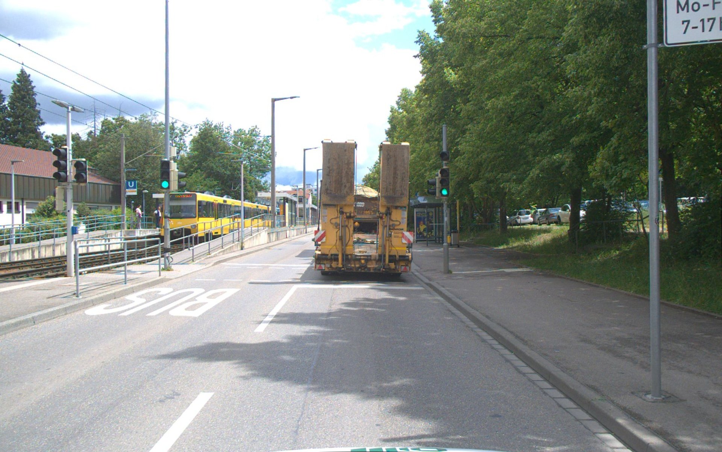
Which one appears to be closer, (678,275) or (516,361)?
(516,361)

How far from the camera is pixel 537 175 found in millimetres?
16210

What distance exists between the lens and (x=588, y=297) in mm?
11356

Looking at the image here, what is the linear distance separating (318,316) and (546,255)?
13.3 metres

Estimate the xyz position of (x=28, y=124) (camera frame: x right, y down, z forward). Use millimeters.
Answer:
(-36339, -10048, 65212)

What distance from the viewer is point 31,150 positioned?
56736 millimetres

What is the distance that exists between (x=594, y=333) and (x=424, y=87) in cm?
1822

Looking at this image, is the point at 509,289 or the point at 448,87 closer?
the point at 509,289

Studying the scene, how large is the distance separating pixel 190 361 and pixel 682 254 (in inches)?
545

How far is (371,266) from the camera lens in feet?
50.7

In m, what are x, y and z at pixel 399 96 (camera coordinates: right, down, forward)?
(2.93, -10.76, 54.51)

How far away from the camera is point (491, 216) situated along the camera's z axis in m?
44.2

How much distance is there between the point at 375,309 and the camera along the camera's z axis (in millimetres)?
10689

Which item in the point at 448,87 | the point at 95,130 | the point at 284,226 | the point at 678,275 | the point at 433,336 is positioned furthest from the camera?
the point at 95,130

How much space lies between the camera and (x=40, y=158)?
54351 millimetres

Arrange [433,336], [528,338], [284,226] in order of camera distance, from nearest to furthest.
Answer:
[528,338] < [433,336] < [284,226]

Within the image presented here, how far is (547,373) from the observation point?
6.31 meters

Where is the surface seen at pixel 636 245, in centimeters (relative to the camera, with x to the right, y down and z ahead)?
(871, 71, 1965)

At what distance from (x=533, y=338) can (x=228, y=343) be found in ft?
12.6

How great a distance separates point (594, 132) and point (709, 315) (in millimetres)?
8037

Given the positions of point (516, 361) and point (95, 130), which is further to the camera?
point (95, 130)

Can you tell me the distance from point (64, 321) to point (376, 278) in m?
8.93

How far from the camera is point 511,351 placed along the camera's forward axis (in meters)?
7.40
